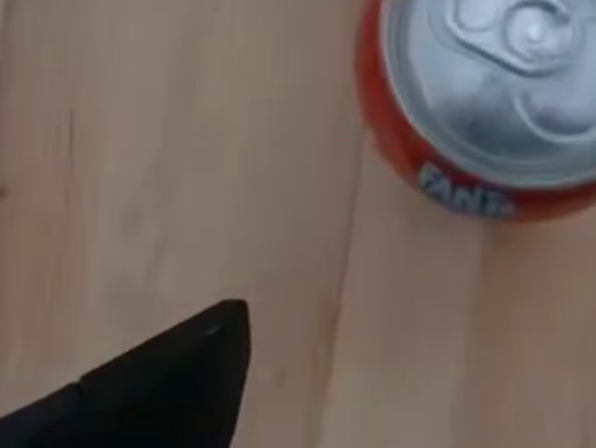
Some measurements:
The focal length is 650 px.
The point at (263,406) lies at roughly 24.2 cm from the camera.
The camera depth at the point at (388,380) is 23.6 cm.
The point at (151,175) has a depth from the camera of 24.9 cm.
From where the picture was taken, the point at (93,266) is about 25.2 cm away.
The z-distance from the camera to the point at (486,330) is 23.1 cm.
The real-world distance between the point at (486,330) and the point at (93,266) is approximately 14.7 cm.
Measured from the camera, the point at (322,324) is 24.0 cm away.
